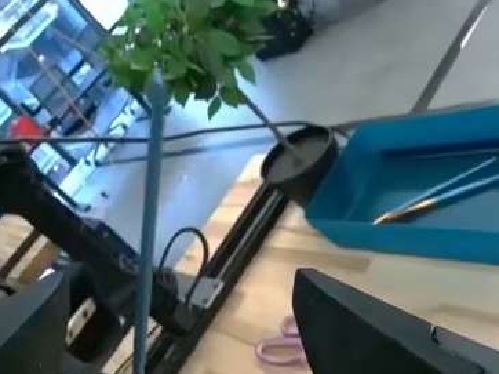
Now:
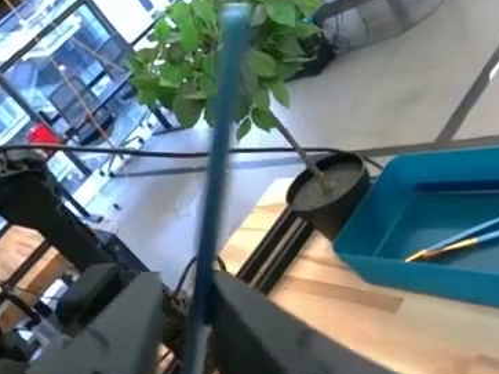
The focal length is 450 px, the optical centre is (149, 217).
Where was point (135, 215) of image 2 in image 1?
[122, 201]
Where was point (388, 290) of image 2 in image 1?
[356, 252]
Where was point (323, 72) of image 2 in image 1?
[301, 48]
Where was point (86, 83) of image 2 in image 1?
[66, 72]
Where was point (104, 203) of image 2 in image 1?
[91, 192]
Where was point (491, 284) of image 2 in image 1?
[445, 238]
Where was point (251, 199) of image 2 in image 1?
[231, 177]
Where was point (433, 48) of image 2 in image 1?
[407, 20]
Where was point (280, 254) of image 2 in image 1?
[258, 226]
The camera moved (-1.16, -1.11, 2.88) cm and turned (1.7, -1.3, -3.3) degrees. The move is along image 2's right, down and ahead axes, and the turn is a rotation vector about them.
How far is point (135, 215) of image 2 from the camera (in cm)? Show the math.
Same point in image 1: (122, 201)
Lens distortion: small
Corrected for the turn = (122, 201) rotated by (-1.7, 1.3, 3.3) degrees = (133, 213)
Shift in x = 133 − 135 = -2 px, too small to triangulate
Depth by eye ≈ 386.3 cm
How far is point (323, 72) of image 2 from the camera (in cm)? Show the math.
Same point in image 1: (301, 48)
Lens distortion: small
Corrected for the turn = (301, 48) rotated by (-1.7, 1.3, 3.3) degrees = (320, 71)
Shift in x = 320 − 323 = -3 px, too small to triangulate
Depth by eye ≈ 342.1 cm
